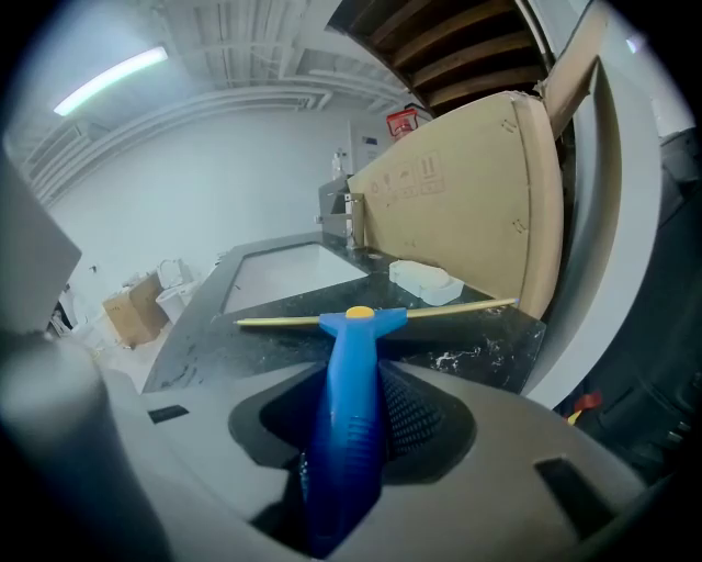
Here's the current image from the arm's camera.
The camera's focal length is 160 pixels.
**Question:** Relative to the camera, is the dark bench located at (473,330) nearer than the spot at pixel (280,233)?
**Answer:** Yes

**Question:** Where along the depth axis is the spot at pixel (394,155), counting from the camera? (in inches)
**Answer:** 11.5 in

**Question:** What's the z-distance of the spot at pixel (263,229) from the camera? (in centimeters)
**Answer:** 218.9 cm

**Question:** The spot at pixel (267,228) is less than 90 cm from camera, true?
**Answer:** No

